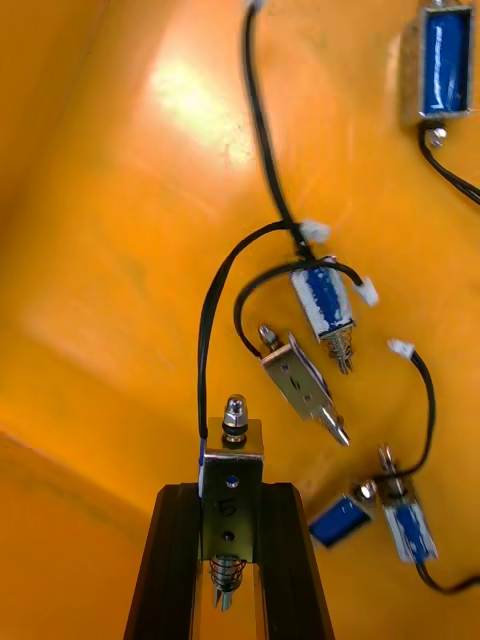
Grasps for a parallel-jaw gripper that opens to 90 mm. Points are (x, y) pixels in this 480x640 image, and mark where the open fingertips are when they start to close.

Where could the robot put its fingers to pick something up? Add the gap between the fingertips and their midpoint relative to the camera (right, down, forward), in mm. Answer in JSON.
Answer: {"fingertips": [[272, 413], [351, 367]], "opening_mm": 37, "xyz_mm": [32, 32, 156]}

